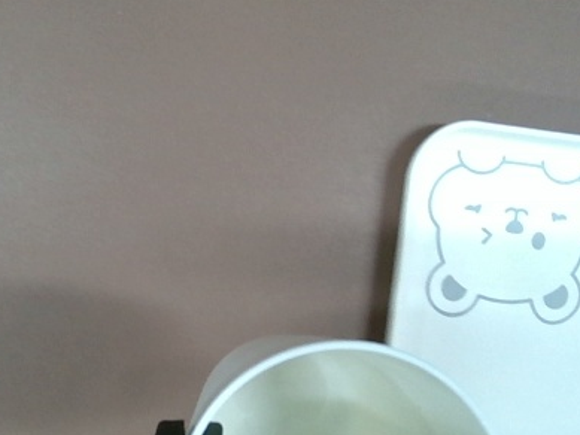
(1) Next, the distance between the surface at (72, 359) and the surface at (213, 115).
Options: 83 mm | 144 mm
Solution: 144 mm
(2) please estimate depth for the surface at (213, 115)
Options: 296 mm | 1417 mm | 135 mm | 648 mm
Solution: 296 mm
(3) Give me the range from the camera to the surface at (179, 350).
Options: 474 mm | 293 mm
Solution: 293 mm
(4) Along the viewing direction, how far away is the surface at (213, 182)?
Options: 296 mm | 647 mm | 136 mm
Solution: 296 mm
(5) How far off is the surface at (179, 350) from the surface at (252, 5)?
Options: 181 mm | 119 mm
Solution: 181 mm
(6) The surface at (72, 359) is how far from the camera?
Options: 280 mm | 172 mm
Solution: 280 mm
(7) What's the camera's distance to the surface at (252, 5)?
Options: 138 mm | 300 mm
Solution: 300 mm
